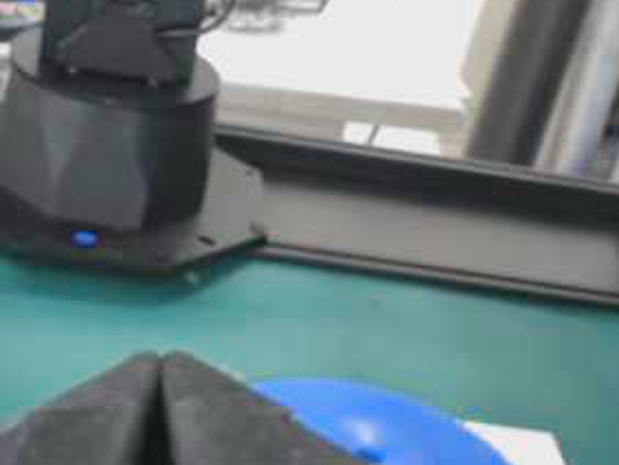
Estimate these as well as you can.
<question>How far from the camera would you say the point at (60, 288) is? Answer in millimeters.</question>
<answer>629</answer>
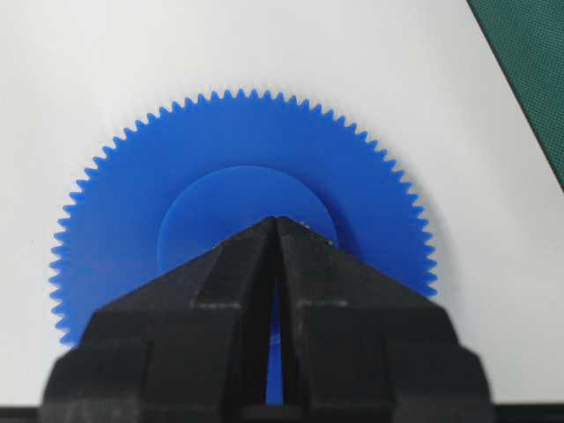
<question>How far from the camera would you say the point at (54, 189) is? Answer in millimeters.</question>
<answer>213</answer>
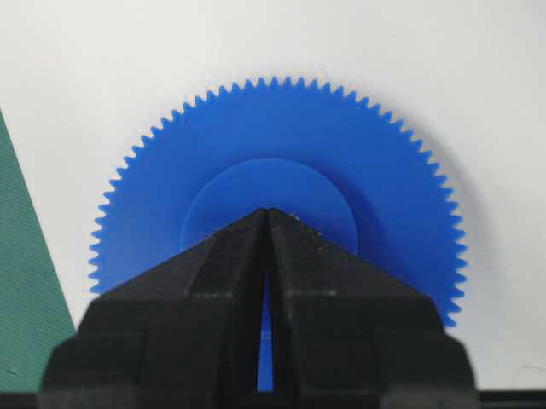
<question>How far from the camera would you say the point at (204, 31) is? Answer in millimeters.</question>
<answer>201</answer>
